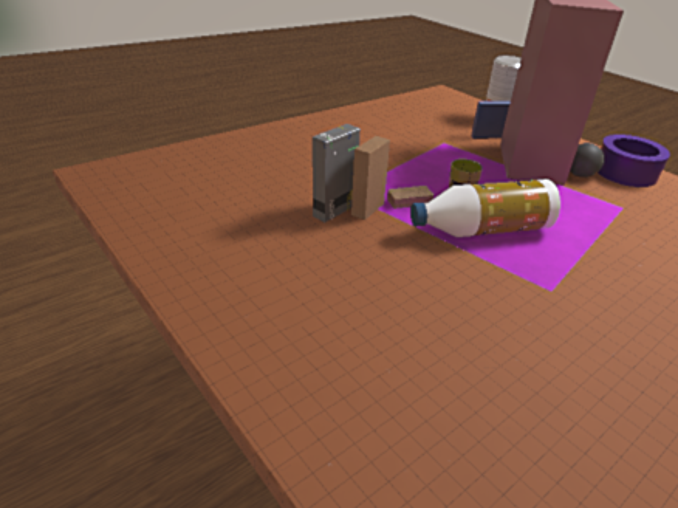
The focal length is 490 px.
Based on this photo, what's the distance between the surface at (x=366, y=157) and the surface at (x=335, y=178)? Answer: 5.1cm.
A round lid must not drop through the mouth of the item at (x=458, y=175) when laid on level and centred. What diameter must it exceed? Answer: 4.5cm.
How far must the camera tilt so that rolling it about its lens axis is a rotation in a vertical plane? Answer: 36°.
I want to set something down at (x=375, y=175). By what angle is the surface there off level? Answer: 90°.
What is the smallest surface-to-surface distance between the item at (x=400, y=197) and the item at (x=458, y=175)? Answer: 4.3cm.
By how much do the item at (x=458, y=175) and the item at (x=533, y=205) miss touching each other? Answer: 5.5cm.
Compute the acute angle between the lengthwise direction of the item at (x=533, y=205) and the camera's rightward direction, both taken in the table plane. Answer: 12°.
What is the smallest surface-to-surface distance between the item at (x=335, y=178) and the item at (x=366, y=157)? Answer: 0.9cm.
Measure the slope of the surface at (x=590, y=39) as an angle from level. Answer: 90°.
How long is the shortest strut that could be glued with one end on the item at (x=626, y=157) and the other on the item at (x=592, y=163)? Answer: 1.1cm.
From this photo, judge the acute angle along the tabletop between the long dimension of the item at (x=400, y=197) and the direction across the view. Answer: 16°.
